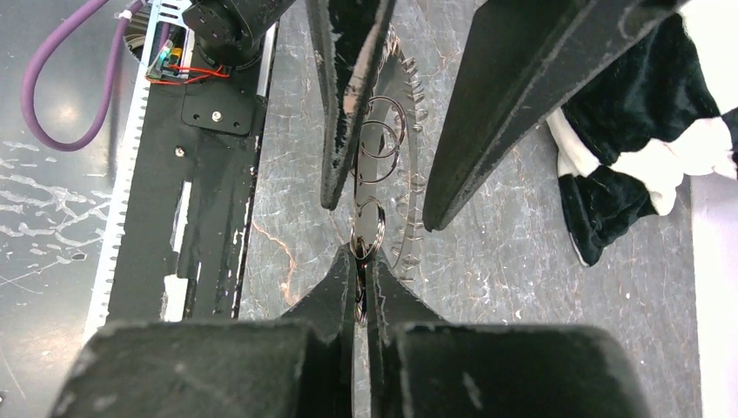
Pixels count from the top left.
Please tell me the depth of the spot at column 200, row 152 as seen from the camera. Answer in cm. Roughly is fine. 39 centimetres
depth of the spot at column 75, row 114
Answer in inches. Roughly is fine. 14 inches
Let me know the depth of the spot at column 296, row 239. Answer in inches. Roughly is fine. 16 inches
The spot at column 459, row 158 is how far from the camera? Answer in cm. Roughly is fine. 11 centimetres
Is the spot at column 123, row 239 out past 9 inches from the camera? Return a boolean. true
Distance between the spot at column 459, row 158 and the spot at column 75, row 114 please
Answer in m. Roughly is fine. 0.40 metres
